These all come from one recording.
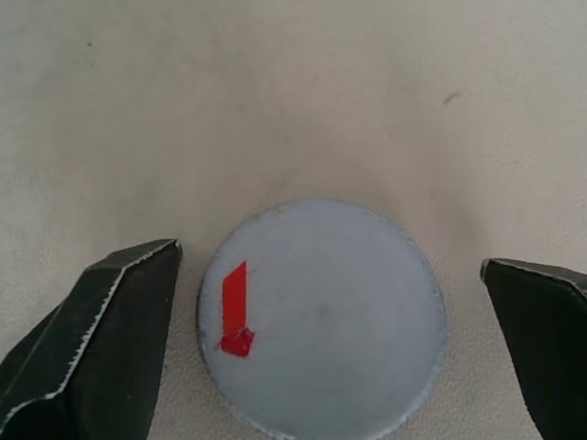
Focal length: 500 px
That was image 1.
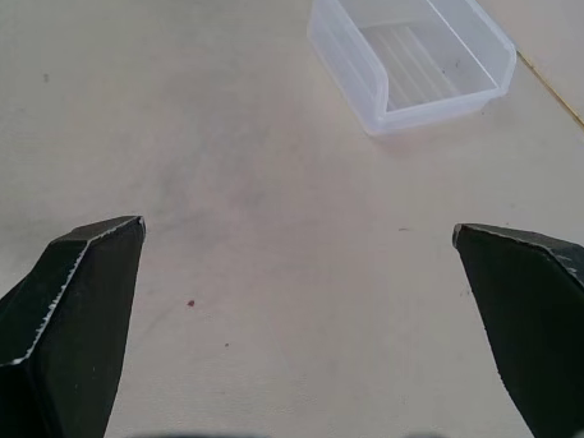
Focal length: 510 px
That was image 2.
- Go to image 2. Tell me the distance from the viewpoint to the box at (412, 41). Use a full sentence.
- The box at (412, 41) appears at a camera distance of 35.4 centimeters.
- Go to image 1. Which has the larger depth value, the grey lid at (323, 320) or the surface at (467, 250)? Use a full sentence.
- As for the grey lid at (323, 320) and the surface at (467, 250), the farther away is the surface at (467, 250).
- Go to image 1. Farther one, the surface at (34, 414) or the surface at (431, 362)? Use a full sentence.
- Seen from the camera, of the surface at (34, 414) and the surface at (431, 362) the further one is the surface at (431, 362).
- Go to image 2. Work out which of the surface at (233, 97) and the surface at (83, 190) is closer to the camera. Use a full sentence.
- Comparing the surface at (233, 97) and the surface at (83, 190), the smaller distance from the camera belongs to the surface at (83, 190).
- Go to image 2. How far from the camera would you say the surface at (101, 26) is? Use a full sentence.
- Relative to the camera, the surface at (101, 26) sits at a depth of 29.9 centimeters.
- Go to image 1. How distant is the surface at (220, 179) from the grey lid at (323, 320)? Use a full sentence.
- The grey lid at (323, 320) and the surface at (220, 179) sit about 4.5 centimeters from each other.
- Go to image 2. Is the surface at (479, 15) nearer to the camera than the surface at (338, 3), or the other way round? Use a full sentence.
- Comparing how far the surface at (338, 3) and the surface at (479, 15) are from the camera, the nearer is the surface at (338, 3).
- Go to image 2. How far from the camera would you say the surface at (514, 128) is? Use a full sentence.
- The surface at (514, 128) lies at roughly 35.1 centimeters from the camera.
